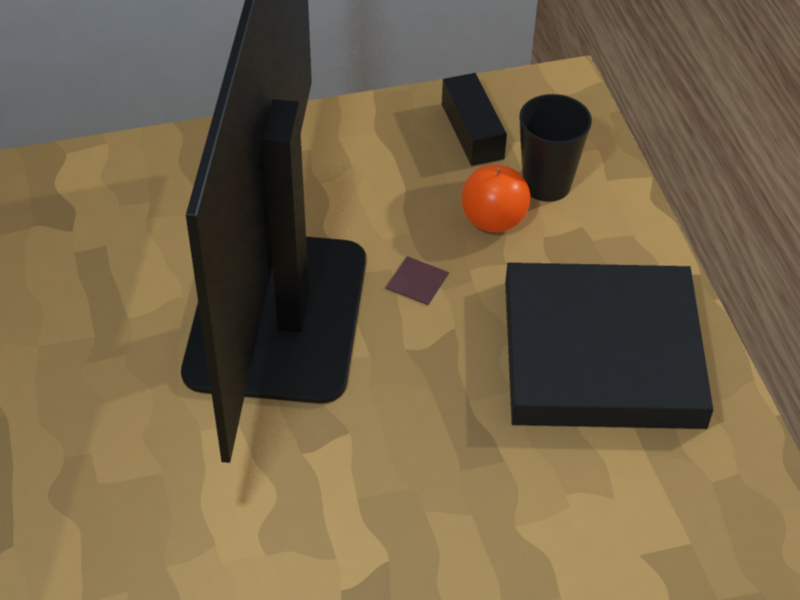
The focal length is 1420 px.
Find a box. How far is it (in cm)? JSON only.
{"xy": [605, 347], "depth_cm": 143.5}
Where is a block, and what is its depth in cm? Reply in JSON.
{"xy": [473, 119], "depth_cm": 164.0}
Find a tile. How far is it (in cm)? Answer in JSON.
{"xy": [417, 280], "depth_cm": 153.2}
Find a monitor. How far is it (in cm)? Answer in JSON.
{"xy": [264, 233], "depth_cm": 133.8}
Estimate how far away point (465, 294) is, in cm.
152.3
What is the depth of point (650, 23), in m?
2.802
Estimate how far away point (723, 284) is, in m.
2.359
